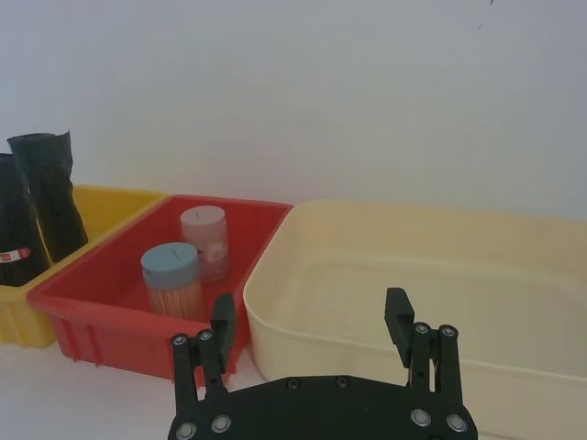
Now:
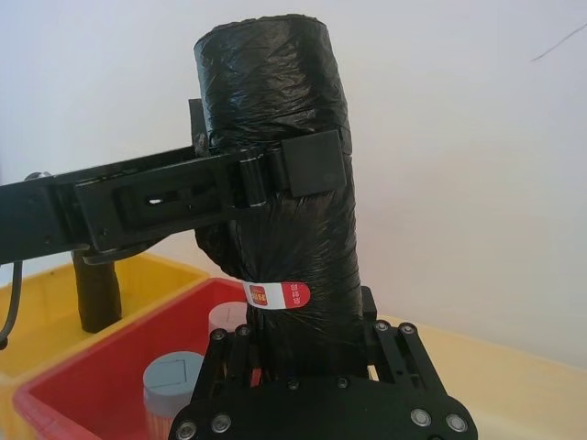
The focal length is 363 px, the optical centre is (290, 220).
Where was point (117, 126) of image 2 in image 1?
[36, 56]
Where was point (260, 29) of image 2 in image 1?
moved
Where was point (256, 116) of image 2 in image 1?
moved
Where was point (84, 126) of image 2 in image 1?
out of view
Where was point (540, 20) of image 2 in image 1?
out of view
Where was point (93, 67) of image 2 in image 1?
out of view
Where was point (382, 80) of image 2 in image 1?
out of view
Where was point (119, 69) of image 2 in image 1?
out of view
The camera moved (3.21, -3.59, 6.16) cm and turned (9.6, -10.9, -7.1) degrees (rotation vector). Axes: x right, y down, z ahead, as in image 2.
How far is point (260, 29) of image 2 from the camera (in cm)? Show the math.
Match in image 1: it moved, so can't triangulate
Depth ≈ 10.2 cm
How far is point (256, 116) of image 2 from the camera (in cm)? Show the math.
Match in image 1: it moved, so can't triangulate
Depth ≈ 11.1 cm
